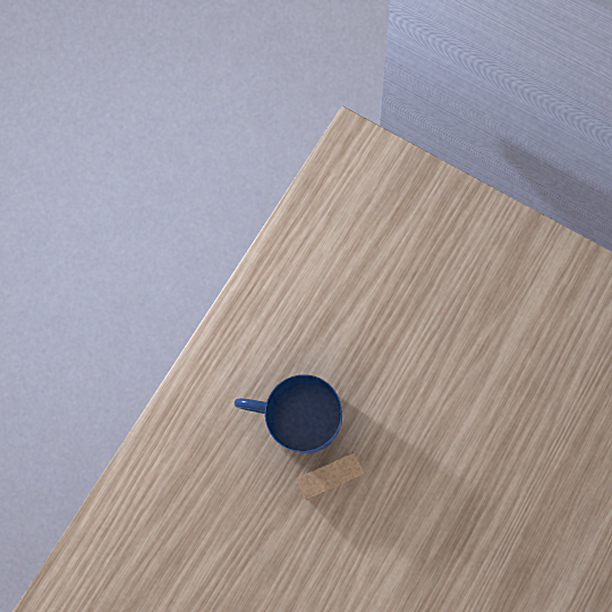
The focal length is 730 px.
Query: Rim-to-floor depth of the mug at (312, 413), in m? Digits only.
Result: 0.06
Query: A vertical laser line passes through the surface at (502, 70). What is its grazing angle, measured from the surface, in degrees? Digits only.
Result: 0
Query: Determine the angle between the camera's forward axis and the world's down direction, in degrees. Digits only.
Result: 14
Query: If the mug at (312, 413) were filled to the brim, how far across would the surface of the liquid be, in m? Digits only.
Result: 0.08
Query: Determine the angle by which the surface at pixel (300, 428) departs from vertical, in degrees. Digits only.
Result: 90
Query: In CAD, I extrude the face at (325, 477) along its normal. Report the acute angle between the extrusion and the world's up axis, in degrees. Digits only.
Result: 0
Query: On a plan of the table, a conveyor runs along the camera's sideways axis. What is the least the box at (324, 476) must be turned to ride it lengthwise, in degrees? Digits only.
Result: 24
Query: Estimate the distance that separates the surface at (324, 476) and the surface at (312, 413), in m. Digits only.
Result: 0.07
